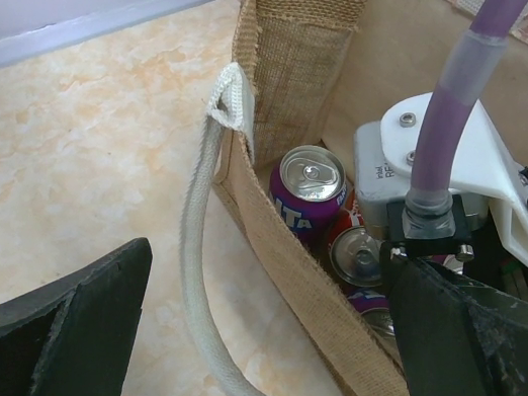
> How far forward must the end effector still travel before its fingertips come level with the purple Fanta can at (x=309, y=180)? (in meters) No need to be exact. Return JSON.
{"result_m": 0.13}
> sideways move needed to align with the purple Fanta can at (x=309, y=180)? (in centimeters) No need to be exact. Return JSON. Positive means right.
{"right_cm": 3}
